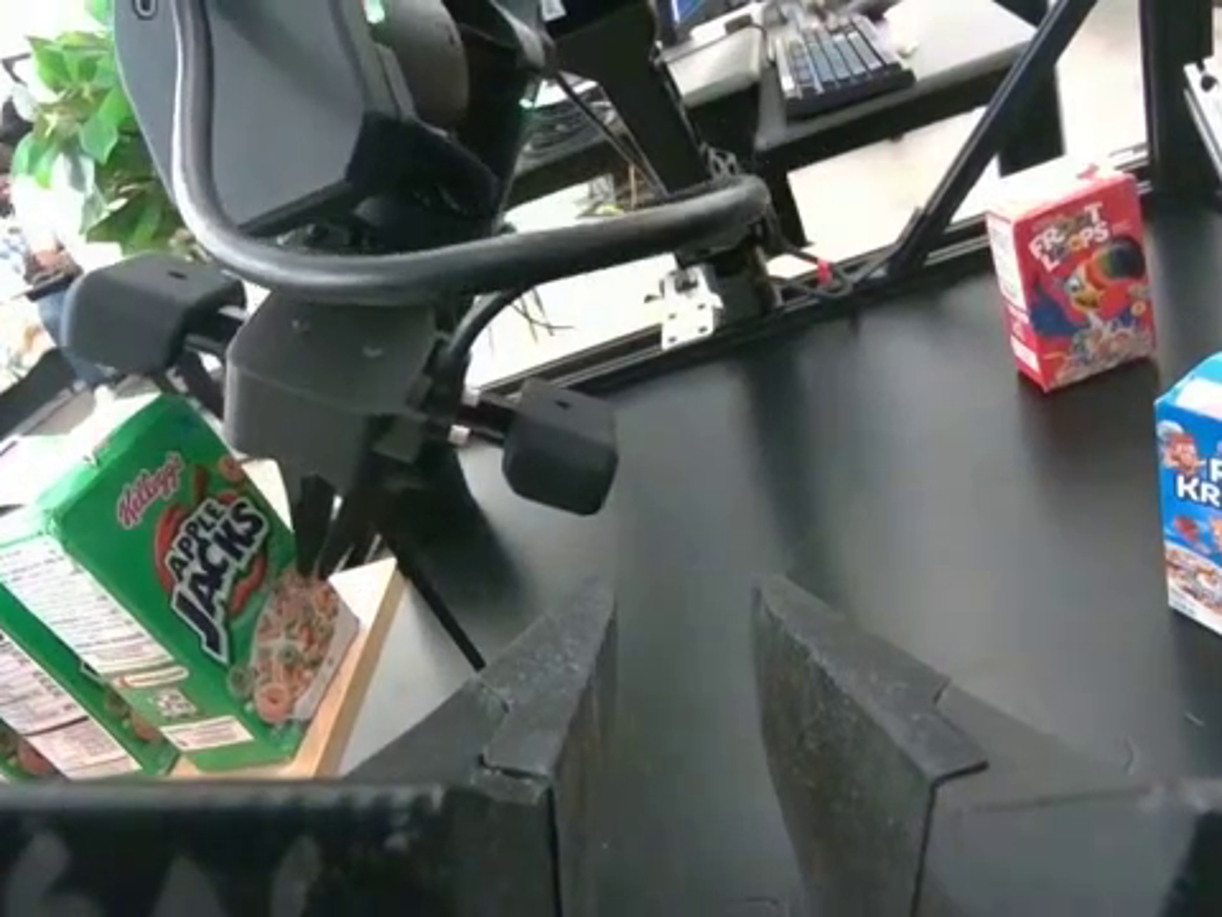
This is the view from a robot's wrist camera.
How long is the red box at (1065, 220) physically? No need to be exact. About 13 centimetres.
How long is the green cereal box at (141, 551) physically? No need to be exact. About 13 centimetres.
